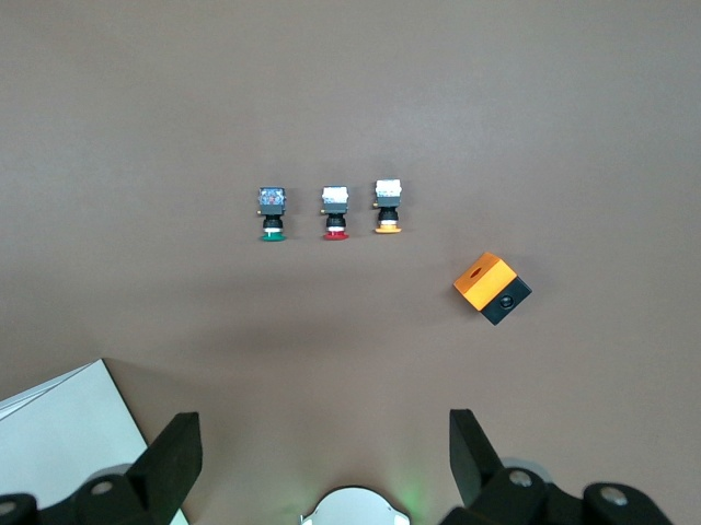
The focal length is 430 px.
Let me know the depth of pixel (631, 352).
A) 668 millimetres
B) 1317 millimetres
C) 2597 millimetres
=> A
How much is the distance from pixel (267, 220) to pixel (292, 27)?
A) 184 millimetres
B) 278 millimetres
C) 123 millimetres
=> B
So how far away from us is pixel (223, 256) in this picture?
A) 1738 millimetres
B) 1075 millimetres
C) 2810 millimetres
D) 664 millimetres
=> D
